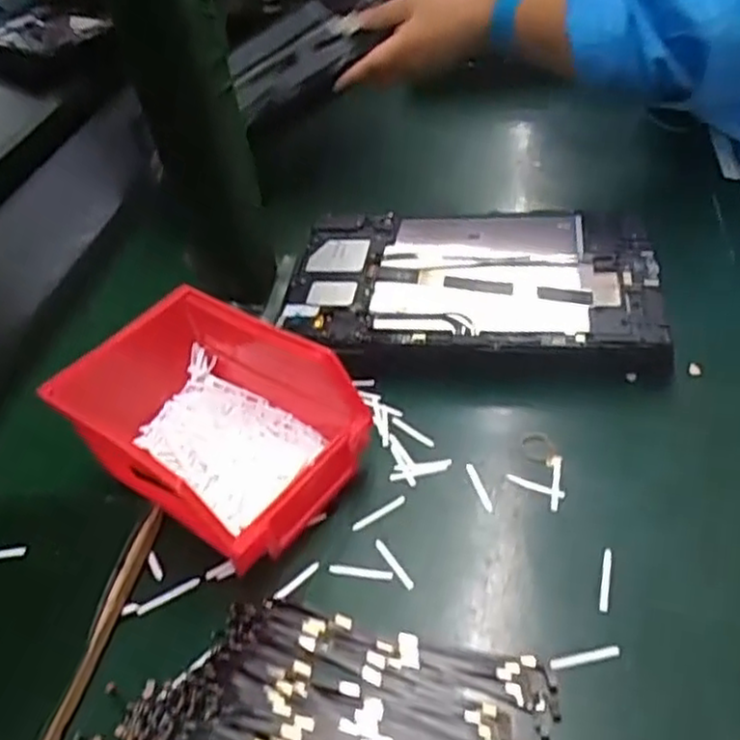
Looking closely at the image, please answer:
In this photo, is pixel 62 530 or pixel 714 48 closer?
pixel 62 530

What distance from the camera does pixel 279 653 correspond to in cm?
32.8

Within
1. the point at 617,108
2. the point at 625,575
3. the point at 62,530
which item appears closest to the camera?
the point at 625,575

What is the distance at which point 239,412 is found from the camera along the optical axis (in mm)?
426

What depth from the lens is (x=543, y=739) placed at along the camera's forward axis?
11.47 inches

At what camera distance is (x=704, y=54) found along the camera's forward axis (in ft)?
1.666

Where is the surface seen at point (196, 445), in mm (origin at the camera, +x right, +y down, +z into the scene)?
(-99, 43, 408)

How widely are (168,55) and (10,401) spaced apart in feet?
4.462

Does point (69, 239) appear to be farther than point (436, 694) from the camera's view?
Yes

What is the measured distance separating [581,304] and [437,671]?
0.788 ft

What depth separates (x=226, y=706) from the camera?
30.8 cm

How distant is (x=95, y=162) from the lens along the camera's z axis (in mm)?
1342

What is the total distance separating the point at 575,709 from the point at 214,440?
0.754 feet

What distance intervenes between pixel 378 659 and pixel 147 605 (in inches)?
4.77

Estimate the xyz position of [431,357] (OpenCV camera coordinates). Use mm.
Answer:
(38, -8, 443)

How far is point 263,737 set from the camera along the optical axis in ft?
0.973

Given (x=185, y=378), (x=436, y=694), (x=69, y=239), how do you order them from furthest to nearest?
(x=69, y=239), (x=185, y=378), (x=436, y=694)

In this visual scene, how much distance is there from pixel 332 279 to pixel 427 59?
0.794ft

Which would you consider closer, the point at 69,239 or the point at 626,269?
the point at 626,269

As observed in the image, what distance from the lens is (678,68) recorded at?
1.708ft

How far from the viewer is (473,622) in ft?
1.087

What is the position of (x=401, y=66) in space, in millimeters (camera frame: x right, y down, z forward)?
(27, -256, 605)

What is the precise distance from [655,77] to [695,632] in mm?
401
